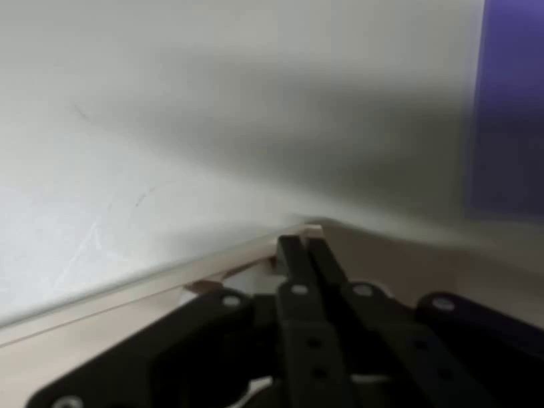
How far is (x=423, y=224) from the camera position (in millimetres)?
223

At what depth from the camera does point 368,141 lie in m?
0.22

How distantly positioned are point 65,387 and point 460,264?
0.18m

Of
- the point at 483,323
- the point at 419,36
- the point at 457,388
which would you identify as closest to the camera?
the point at 457,388

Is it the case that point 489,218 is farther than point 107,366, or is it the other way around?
point 489,218

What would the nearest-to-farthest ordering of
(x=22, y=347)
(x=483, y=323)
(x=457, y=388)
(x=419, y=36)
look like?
(x=457, y=388) < (x=483, y=323) < (x=22, y=347) < (x=419, y=36)

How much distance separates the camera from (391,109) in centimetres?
22.1

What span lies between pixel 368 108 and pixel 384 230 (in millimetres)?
53

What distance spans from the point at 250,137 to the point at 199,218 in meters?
0.04

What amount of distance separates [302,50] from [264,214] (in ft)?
0.24

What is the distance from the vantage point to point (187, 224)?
0.21 m

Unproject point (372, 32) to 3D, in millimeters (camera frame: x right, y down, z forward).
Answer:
(43, -74, 220)

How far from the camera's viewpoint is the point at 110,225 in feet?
0.67

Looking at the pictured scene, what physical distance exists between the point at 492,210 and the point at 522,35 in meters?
0.08

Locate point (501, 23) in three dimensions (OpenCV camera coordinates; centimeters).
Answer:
(9.9, -7.8, 22.8)

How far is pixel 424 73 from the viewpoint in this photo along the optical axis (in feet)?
0.73

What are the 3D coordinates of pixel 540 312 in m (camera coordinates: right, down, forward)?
(0.118, 0.048, 0.230)

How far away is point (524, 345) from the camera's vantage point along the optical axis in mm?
111

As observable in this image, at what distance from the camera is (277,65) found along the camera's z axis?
21.4cm

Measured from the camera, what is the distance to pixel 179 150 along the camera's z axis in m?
0.21

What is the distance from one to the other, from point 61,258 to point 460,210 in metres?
0.17

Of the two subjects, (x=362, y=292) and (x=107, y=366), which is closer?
(x=107, y=366)
